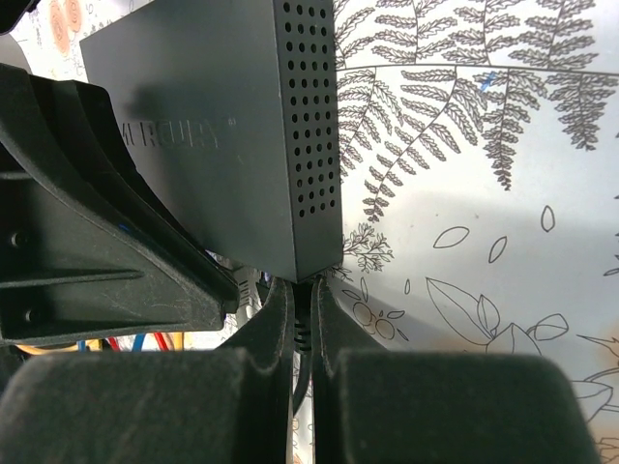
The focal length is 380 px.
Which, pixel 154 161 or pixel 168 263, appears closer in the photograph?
pixel 168 263

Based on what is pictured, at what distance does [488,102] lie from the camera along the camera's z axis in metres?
0.095

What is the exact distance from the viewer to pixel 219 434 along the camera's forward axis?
0.099 ft

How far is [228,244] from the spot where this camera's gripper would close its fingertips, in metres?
0.041

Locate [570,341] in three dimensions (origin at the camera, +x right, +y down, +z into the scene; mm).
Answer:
(68, 27, 97)

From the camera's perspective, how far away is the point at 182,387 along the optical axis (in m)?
0.032

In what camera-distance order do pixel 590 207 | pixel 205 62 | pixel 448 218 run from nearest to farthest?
1. pixel 590 207
2. pixel 448 218
3. pixel 205 62

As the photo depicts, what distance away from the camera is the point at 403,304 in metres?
0.131

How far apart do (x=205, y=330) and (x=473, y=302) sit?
97 mm

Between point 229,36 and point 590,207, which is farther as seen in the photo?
point 229,36

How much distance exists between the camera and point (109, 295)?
0.473 feet

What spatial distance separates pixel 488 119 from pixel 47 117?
0.534 feet

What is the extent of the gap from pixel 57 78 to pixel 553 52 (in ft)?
1.224

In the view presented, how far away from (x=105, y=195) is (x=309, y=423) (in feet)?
0.443

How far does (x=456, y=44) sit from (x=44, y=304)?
16.6 cm

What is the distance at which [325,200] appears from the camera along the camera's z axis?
0.439 feet

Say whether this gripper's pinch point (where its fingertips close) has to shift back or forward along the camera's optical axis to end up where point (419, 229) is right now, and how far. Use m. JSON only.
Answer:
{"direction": "back", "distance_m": 0.030}

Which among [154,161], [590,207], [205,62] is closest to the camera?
[590,207]

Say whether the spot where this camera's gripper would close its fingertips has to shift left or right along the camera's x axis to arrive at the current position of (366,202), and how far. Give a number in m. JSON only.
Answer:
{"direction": "right", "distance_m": 0.021}

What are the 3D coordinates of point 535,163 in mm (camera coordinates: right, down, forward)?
(55, -18, 92)

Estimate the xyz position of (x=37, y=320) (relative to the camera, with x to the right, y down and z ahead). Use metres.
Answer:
(-0.104, 0.032, 0.144)

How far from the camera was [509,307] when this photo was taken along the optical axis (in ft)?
0.348

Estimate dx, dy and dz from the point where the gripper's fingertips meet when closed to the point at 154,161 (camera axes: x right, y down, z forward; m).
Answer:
(-0.079, -0.058, 0.047)

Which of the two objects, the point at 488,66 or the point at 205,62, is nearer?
the point at 488,66

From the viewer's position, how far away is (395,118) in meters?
0.114

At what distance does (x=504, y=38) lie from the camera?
89 millimetres
